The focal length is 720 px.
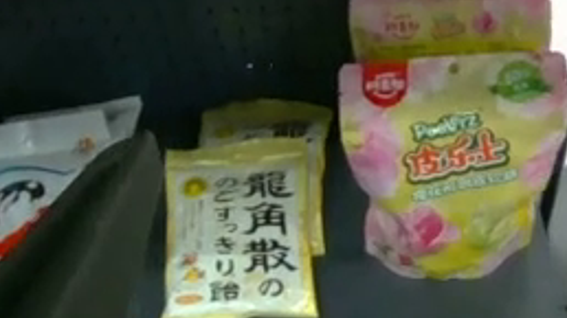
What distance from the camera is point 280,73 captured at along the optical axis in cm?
73.8

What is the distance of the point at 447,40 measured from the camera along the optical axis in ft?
1.94

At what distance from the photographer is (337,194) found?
682 millimetres

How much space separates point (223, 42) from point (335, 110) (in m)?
0.14

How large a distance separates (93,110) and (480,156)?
36.6cm

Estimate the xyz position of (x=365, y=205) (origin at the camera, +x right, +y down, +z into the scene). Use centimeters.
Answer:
(7.9, 4.4, 67.1)

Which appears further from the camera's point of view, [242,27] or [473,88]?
[242,27]

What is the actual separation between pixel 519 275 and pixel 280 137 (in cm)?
26.5

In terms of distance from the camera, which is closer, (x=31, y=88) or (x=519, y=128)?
(x=519, y=128)

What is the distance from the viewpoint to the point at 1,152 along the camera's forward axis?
0.70 metres

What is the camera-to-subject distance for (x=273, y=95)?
761 mm

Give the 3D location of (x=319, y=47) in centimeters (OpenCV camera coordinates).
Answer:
(3.8, -10.9, 71.2)

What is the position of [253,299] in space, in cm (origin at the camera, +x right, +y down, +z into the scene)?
(-2.2, 11.7, 59.9)

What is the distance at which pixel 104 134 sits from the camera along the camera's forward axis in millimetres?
701

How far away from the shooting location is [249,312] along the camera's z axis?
0.59 meters

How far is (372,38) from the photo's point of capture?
0.59m

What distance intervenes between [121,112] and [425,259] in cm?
34.9

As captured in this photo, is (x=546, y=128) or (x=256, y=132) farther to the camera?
(x=256, y=132)

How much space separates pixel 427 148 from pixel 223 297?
21.2 cm

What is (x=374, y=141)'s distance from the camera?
53.2 cm

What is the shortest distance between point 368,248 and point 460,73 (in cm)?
19.3
